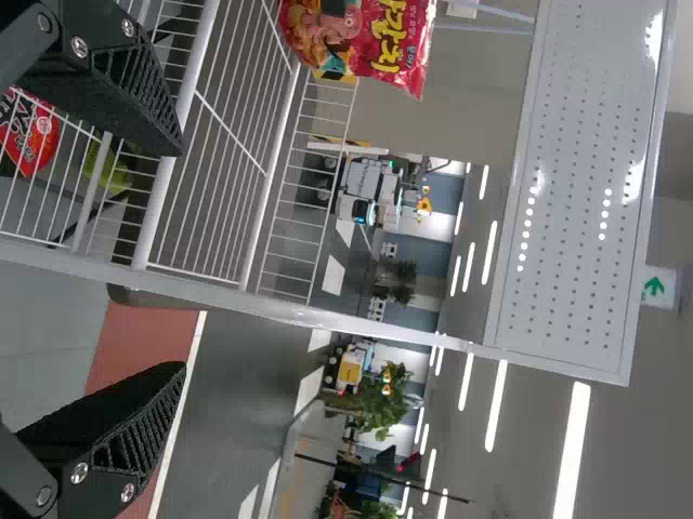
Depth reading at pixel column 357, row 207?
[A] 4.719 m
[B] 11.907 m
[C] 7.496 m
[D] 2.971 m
[A]
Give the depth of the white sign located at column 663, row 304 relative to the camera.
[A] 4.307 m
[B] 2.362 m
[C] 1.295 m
[B]
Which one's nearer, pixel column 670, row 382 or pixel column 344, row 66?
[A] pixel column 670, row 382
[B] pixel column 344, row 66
[B]
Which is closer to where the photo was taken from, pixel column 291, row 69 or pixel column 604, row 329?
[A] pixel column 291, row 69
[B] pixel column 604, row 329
[B]
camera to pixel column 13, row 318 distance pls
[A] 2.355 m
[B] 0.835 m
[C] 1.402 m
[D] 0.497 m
[C]
